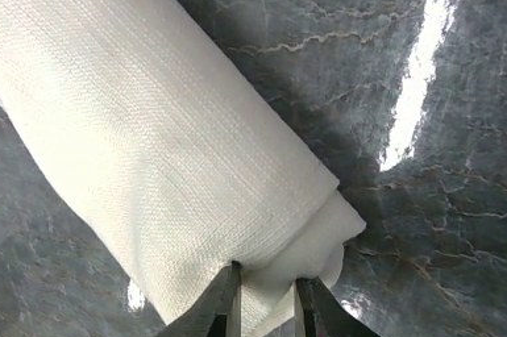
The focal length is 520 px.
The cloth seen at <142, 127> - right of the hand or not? no
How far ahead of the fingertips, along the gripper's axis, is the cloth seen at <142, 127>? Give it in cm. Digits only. 2.5
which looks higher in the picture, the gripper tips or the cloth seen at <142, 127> the cloth seen at <142, 127>
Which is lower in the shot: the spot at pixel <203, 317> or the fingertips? the spot at pixel <203, 317>
